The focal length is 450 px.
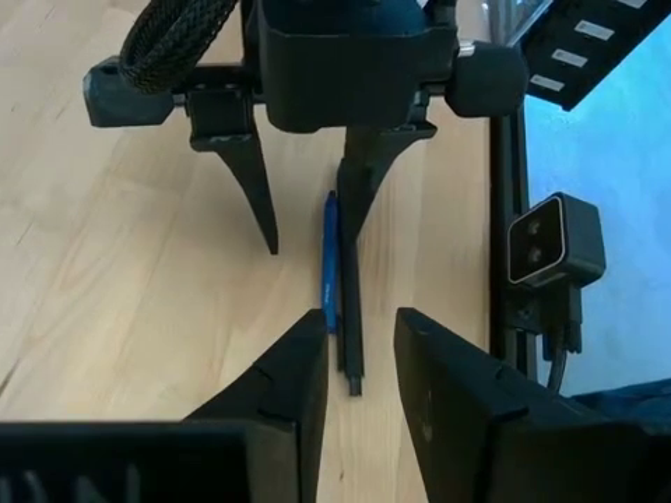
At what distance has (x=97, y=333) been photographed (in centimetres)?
21.0

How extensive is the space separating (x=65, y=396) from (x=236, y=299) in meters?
0.089

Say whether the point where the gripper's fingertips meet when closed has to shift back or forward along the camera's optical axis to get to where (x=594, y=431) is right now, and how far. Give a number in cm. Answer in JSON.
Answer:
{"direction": "back", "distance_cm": 7.0}

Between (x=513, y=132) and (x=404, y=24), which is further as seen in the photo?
(x=513, y=132)

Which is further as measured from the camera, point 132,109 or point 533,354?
point 533,354

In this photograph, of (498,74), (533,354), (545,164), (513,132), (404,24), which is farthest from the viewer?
(545,164)

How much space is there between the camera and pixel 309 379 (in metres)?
0.071

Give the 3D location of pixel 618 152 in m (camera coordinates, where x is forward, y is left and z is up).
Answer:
(1.590, -0.972, 0.339)

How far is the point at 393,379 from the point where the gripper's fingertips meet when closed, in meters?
0.142

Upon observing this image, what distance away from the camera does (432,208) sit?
300 mm

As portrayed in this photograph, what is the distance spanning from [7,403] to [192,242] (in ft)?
0.362

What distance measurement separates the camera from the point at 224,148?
0.193 metres

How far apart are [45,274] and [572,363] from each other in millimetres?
1247

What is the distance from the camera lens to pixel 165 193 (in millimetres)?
252

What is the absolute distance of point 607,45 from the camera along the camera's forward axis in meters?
0.560

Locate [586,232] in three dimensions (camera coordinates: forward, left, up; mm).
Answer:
(245, -133, 10)

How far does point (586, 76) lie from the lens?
59.6 centimetres

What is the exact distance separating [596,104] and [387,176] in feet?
5.649

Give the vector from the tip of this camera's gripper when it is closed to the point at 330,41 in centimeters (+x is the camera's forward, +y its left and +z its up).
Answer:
(1.7, 0.7, 7.9)

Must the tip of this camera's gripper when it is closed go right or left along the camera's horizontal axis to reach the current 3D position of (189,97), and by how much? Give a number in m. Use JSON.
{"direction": "left", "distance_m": 0.066}

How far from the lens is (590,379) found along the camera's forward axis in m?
1.168

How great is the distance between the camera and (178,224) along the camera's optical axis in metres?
0.246

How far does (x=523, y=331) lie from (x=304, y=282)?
0.134m

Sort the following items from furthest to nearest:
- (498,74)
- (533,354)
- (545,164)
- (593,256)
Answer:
(545,164) → (533,354) → (593,256) → (498,74)

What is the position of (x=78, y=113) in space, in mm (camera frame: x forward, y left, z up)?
(259, 151, 81)

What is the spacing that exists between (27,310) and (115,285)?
1.58 inches

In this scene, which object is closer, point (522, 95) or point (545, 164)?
point (522, 95)
